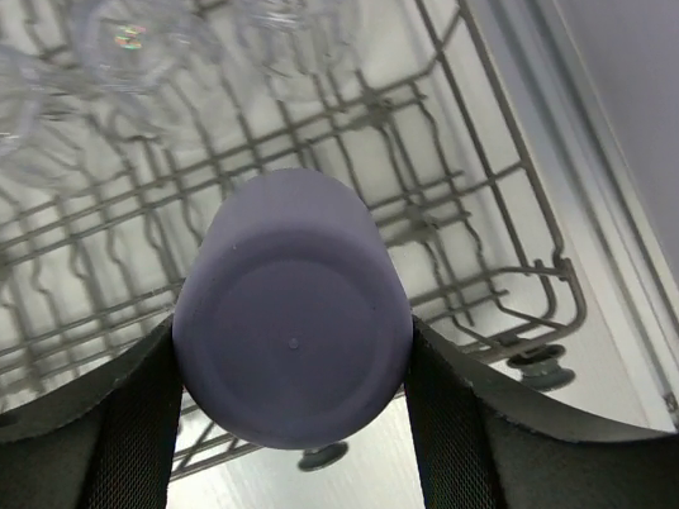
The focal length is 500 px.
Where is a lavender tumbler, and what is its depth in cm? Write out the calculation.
Pixel: (293, 323)
Endpoints: (194, 266), (406, 361)
Apparent span = sqrt((406 - 194)^2 + (361 - 266)^2) = 232 px
True span: about 5.8 cm
Distance from the camera = focal length * true span / apparent span = 500 * 5.8 / 232 = 12.5 cm
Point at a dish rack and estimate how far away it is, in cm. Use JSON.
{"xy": [33, 300], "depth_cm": 35.3}
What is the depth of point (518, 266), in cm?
32.8
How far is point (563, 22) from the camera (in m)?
0.348
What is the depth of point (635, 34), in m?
0.298
